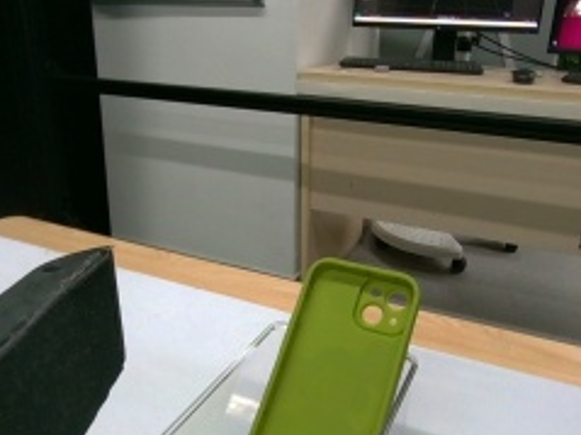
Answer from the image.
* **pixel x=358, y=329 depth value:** 0.329m
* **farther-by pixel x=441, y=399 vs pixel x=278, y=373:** 0.061m
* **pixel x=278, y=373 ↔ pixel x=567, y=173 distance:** 1.227m
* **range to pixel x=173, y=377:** 0.412m
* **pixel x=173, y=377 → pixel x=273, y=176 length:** 1.282m
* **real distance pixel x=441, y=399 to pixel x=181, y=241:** 1.627m
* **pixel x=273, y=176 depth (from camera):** 1.668m
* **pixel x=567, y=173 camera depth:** 1.304m
